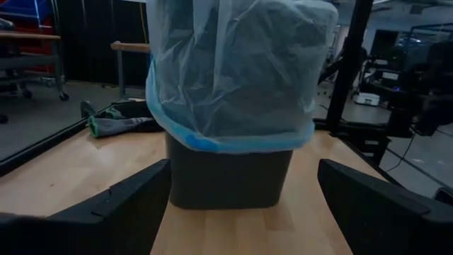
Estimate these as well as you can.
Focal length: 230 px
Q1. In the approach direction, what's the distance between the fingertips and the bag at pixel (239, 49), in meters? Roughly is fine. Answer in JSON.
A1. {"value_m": 0.16}

